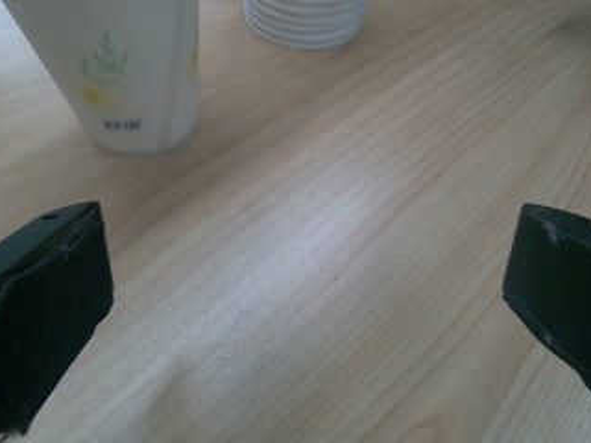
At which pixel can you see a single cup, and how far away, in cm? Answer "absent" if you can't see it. (133, 69), 13.4 cm
